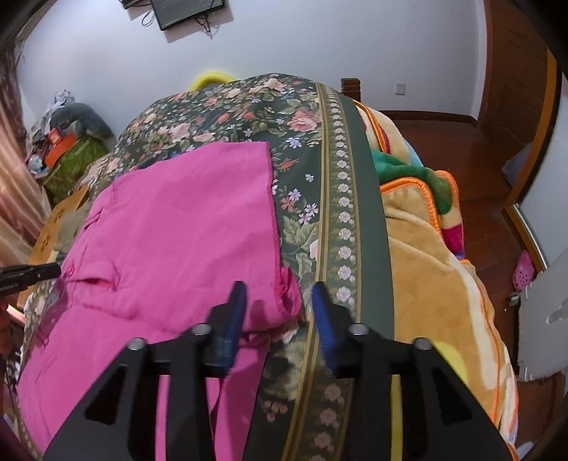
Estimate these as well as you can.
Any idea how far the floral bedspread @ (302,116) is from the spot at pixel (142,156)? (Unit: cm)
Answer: 43.5 cm
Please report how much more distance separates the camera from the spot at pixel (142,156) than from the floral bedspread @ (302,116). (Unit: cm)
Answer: 16.4 cm
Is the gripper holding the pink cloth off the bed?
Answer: No, the pink cloth is lying on the bed.
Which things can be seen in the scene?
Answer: Bed, floral cover, pink cloth, colourful blanket, black gripper, curtain, wooden door frame, wall outlet
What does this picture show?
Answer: A robot's black gripper reaches over a bed with a dark floral cover, a crumpled pink cloth and a colourful blanket, in a room with pale walls.
